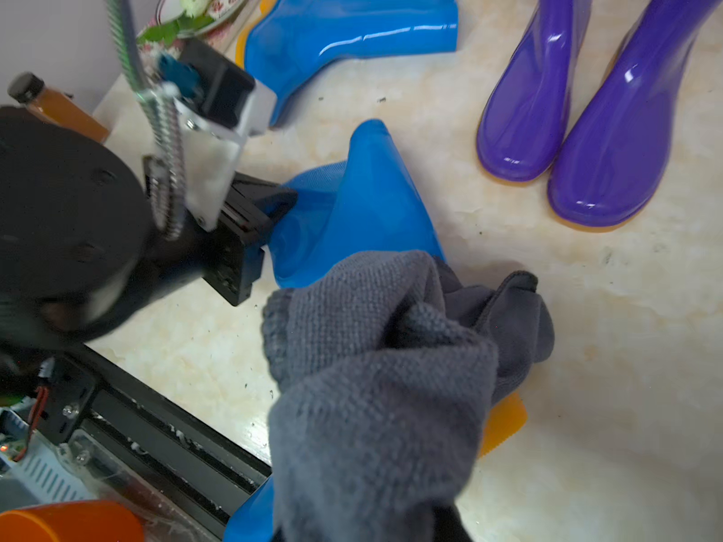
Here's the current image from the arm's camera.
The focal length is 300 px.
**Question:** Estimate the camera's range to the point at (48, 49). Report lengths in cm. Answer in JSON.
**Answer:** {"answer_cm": 54.1}

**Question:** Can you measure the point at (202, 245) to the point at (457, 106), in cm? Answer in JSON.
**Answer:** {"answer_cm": 33.3}

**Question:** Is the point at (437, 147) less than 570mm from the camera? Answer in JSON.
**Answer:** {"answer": true}

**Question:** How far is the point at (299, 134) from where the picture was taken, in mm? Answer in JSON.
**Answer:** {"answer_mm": 423}

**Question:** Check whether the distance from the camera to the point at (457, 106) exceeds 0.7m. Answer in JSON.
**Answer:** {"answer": false}

